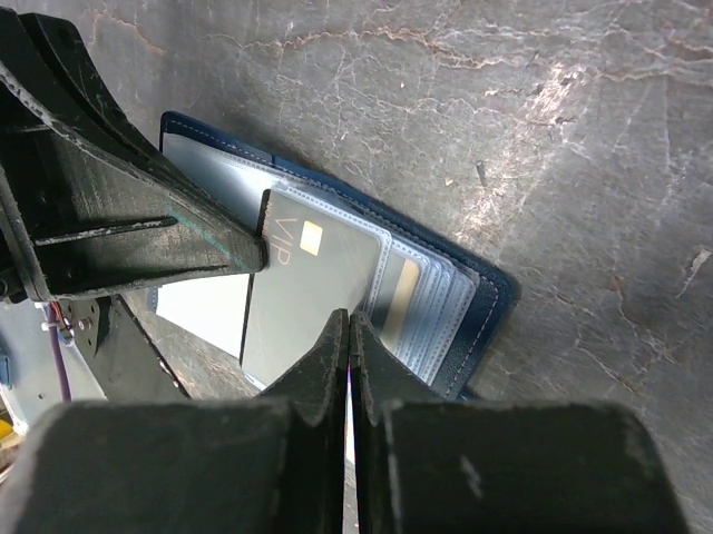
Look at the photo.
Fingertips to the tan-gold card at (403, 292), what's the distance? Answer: 22 millimetres
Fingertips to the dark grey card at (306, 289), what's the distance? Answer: 25 millimetres
